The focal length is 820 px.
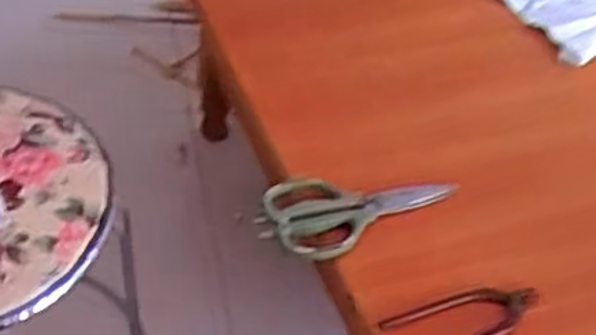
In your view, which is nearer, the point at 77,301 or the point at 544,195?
the point at 544,195

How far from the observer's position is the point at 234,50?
117.5 cm

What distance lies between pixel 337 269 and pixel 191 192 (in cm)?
46.2

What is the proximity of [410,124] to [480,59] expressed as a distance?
0.18 metres

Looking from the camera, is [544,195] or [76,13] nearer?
[544,195]

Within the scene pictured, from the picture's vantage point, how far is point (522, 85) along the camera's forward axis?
998mm

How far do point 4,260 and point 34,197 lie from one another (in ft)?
0.22

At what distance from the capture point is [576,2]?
3.680 feet

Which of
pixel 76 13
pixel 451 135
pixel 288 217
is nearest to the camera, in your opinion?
pixel 288 217

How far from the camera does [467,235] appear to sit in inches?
31.59

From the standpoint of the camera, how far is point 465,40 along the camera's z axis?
1076 millimetres

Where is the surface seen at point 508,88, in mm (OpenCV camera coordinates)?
(248, -93, 990)

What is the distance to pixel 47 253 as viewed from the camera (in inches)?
25.04

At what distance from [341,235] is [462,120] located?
23.9 centimetres

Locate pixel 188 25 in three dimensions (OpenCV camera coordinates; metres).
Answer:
(-0.191, -0.246, 1.422)

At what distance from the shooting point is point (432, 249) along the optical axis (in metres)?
0.77

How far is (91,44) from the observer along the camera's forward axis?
4.508ft

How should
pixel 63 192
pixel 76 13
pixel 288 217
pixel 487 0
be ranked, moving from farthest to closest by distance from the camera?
pixel 76 13 → pixel 487 0 → pixel 288 217 → pixel 63 192

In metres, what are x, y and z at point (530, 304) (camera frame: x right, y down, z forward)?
(0.208, 0.123, 0.749)

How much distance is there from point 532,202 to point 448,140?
4.69 inches

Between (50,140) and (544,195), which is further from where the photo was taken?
(544,195)

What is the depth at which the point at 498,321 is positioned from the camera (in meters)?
0.73

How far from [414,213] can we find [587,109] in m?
0.30
